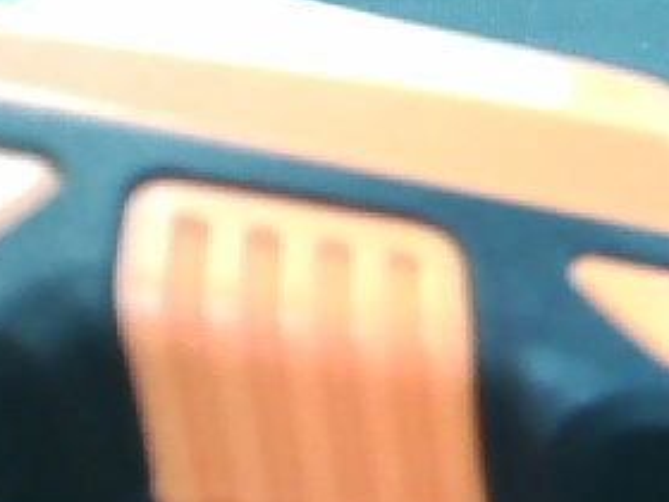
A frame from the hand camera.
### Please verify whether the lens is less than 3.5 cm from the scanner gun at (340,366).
no

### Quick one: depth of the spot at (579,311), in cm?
6.2

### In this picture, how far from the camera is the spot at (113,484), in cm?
6.2

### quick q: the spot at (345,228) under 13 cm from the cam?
yes

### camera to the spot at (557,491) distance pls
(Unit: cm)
5.9

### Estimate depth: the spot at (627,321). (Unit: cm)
6.1

